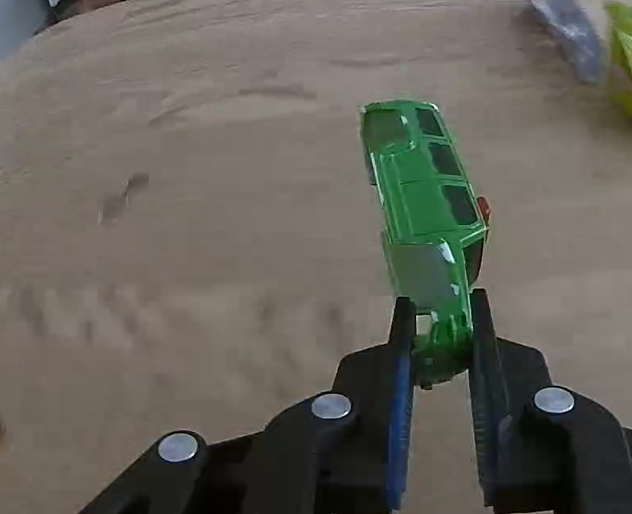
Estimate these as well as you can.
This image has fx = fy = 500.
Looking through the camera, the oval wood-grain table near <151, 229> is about 11 in away.
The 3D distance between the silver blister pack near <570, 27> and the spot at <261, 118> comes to 9 in.
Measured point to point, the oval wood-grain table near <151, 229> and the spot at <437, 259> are 8 in apart.
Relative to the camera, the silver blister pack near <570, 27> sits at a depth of 11 in.
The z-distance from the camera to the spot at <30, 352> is 9 in.
